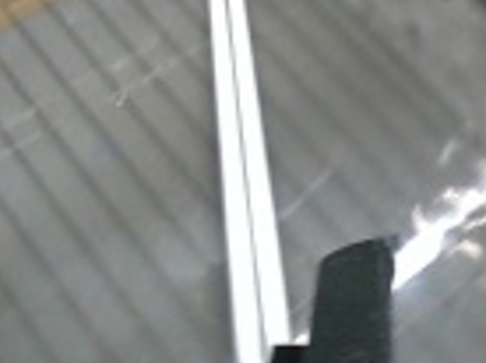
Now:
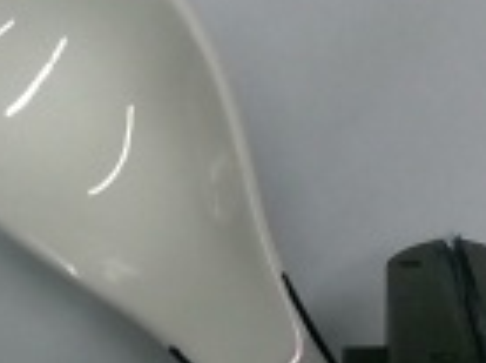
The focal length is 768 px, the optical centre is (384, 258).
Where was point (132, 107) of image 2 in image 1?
out of view
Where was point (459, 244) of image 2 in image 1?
on the gripper
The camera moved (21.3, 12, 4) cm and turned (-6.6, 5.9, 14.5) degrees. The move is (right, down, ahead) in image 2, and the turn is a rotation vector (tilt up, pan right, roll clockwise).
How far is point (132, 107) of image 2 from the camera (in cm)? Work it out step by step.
Match in image 1: out of view, so can't triangulate
Depth ≈ 9.9 cm
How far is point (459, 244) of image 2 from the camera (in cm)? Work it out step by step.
Match in image 1: it moves with the camera, so can't triangulate
Depth ≈ 10.1 cm
